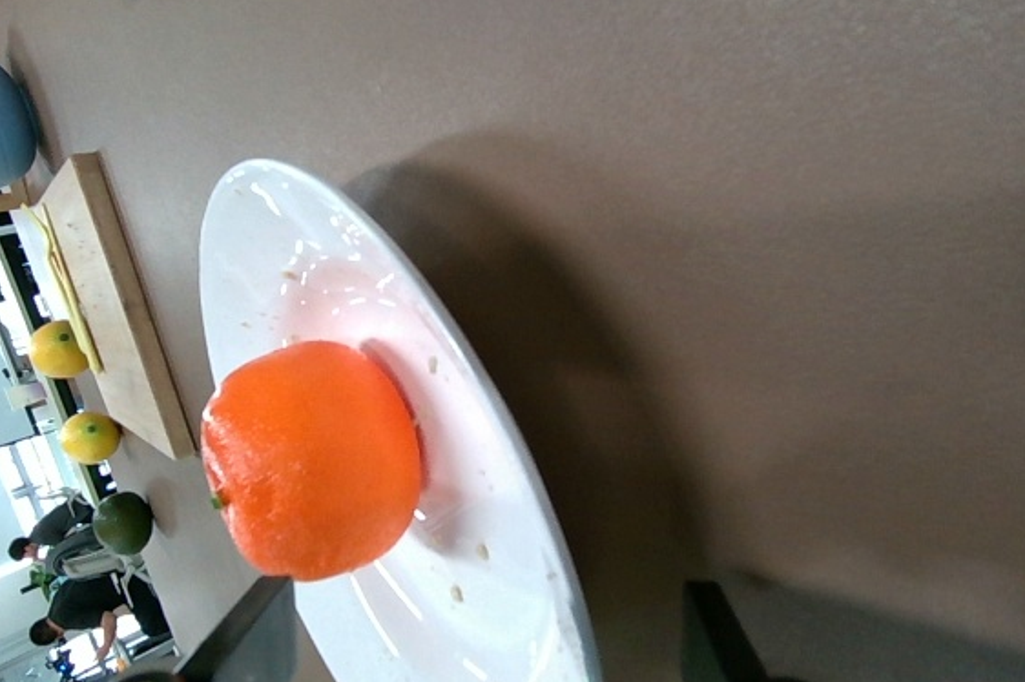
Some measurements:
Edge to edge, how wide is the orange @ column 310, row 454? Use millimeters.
To fit around the orange @ column 310, row 454, the fingers should spread 61 millimeters.

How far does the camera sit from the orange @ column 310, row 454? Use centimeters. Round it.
Seen from the camera, the orange @ column 310, row 454 lies at a depth of 19 centimeters.

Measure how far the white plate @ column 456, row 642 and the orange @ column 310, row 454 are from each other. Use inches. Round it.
A string stretched from the white plate @ column 456, row 642 to the orange @ column 310, row 454 would measure 4 inches.

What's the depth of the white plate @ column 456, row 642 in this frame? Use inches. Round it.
The white plate @ column 456, row 642 is at a depth of 9 inches.

